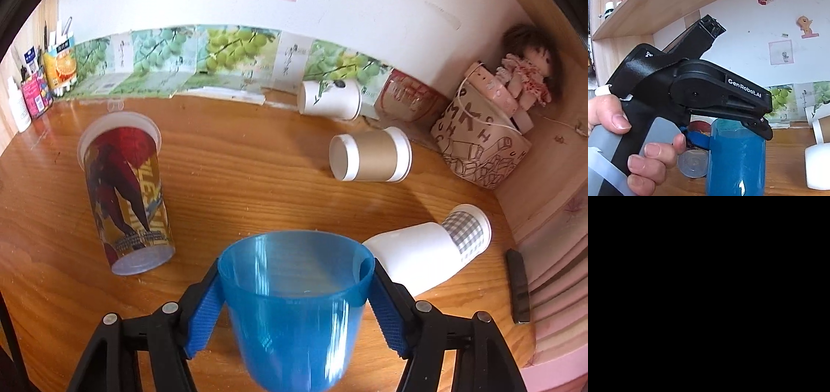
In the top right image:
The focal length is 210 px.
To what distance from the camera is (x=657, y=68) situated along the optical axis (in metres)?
0.123

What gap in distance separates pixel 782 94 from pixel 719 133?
433 millimetres

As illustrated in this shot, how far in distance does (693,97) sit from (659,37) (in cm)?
82.0

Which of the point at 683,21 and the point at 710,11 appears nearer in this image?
the point at 710,11

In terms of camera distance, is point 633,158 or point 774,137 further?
point 774,137

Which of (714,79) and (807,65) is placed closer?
(714,79)

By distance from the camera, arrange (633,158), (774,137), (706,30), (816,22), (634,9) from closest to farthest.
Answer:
(633,158) → (706,30) → (774,137) → (816,22) → (634,9)

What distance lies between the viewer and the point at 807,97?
541mm

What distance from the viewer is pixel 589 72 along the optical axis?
0.693 m

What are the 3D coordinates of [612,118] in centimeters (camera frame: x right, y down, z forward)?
(-5.8, 0.9, 11.6)

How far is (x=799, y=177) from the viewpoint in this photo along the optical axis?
0.814ft

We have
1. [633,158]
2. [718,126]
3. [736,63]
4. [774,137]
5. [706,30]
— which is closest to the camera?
[633,158]

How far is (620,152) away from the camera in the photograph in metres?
0.118

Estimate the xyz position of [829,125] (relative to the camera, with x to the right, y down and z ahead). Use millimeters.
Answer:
(200, 39, 302)

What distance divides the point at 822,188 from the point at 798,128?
0.300m

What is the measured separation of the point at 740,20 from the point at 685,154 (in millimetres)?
484

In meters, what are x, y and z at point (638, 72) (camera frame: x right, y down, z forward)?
(-0.041, -0.017, 0.116)

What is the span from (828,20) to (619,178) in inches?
22.62

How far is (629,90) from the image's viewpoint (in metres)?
0.123

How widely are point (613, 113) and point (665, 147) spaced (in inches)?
1.82

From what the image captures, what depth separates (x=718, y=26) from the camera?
0.202 metres

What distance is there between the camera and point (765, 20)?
22.92 inches

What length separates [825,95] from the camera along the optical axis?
504mm
